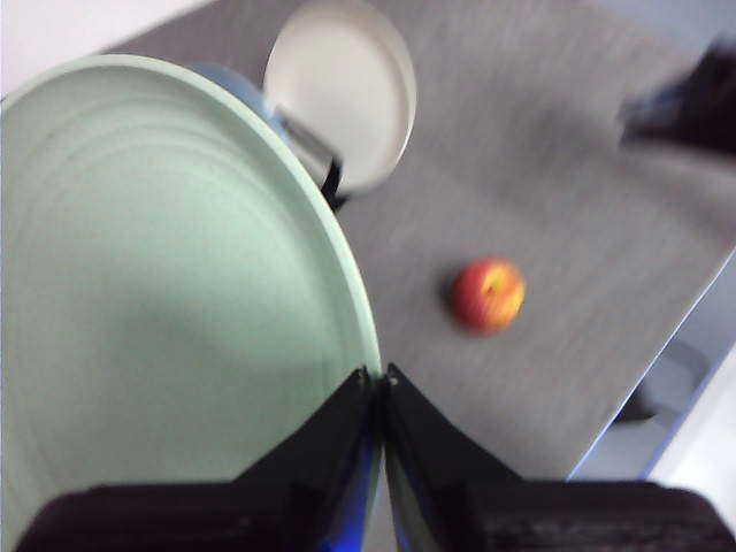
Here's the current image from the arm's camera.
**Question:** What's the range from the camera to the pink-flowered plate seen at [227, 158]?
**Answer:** I'd need a view that shows the pink-flowered plate, and this one doesn't.

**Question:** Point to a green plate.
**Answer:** [161, 299]

